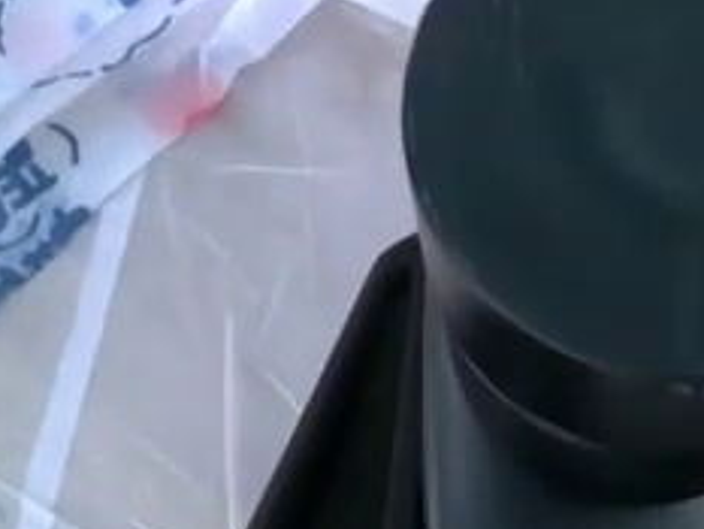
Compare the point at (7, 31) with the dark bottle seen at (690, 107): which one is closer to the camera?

the dark bottle seen at (690, 107)

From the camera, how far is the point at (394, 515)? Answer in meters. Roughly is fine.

0.08 m

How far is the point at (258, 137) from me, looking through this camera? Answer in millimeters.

284 mm

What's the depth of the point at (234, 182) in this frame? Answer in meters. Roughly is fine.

0.28 m

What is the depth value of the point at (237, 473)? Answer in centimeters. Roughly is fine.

26 cm

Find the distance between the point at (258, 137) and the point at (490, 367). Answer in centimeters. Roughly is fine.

22 cm

